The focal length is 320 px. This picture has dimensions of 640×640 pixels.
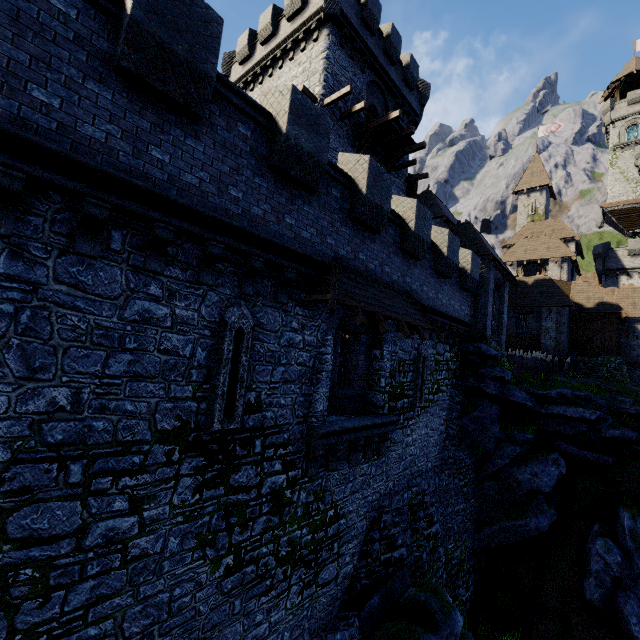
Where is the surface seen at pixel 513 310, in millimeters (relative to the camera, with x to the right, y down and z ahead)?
(17158, -842, 28375)

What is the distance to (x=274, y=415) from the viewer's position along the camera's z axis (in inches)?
311

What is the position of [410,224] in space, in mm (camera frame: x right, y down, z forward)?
(3193, -3369, 11289)

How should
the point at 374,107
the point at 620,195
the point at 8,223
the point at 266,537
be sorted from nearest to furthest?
1. the point at 8,223
2. the point at 266,537
3. the point at 374,107
4. the point at 620,195

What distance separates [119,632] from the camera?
5492 mm

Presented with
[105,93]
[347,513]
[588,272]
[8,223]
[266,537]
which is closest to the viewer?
[8,223]

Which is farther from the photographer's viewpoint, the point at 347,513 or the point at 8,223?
the point at 347,513

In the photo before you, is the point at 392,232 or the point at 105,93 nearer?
the point at 105,93

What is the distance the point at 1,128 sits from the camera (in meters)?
4.00

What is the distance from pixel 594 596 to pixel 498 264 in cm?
1672

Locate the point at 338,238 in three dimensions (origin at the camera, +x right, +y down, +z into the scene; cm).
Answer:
(52, -228, 895)

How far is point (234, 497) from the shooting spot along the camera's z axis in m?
7.12

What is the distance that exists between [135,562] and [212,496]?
1574mm

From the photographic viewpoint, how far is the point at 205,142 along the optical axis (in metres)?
6.02

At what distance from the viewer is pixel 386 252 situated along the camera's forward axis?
10.8 m

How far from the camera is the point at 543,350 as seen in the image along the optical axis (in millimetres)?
26859

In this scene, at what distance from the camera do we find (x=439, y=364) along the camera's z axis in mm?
15305

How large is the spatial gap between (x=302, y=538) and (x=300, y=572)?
2.98 feet

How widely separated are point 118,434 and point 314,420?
4.70m

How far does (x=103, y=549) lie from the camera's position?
5.29m

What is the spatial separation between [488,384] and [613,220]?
50080 mm

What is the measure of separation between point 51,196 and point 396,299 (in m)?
8.90

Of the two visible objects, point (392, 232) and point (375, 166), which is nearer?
point (375, 166)
